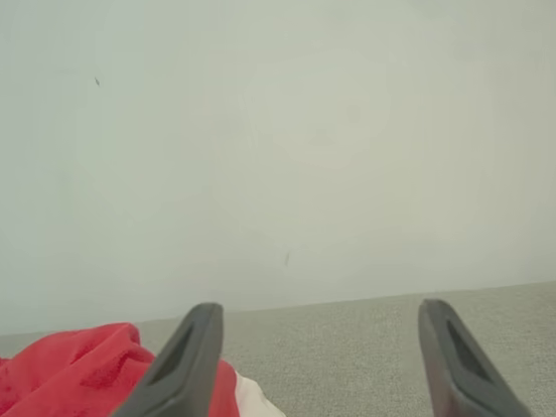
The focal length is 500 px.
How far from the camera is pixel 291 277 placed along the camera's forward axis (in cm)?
64.8

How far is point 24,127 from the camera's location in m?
0.676

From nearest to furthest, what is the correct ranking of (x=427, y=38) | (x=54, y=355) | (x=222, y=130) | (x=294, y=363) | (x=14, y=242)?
(x=54, y=355) < (x=294, y=363) < (x=427, y=38) < (x=222, y=130) < (x=14, y=242)

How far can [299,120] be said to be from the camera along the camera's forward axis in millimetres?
607

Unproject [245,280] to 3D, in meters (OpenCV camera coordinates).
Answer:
(-0.044, 0.095, 0.661)

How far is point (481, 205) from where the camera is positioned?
0.583 metres

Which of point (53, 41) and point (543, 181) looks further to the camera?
point (53, 41)

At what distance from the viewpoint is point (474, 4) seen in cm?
54.8

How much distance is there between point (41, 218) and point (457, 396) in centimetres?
70.8

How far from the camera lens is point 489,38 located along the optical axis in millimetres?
550

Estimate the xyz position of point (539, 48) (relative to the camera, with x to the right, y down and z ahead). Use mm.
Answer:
(283, -173, 542)

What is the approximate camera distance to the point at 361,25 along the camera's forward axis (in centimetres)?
57.5

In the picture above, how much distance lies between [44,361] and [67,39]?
50.2cm

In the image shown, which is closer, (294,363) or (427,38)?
(294,363)

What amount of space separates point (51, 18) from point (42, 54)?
0.139 feet

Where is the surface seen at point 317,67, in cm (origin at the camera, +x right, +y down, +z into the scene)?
(4.6, -15.6, 59.2)

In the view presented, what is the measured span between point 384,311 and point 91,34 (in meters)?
0.467

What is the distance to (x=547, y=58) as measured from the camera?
21.33 inches

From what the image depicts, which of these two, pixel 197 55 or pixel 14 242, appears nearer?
pixel 197 55

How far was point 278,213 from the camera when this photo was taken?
2.080 feet

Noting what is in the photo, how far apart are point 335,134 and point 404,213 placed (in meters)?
0.124

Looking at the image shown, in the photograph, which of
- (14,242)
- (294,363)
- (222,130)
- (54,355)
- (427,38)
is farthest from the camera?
(14,242)

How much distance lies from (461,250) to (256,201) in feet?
0.867
